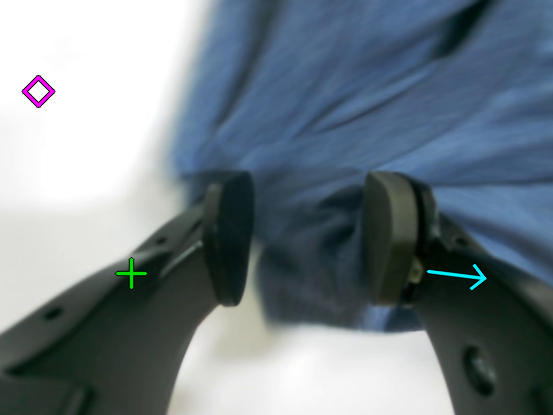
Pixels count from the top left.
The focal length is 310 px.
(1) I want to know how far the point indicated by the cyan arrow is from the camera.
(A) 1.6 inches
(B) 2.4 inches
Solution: (B)
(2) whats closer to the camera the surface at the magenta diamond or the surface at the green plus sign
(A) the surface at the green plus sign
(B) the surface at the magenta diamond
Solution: (A)
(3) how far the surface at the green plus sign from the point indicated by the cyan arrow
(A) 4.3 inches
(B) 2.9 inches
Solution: (B)
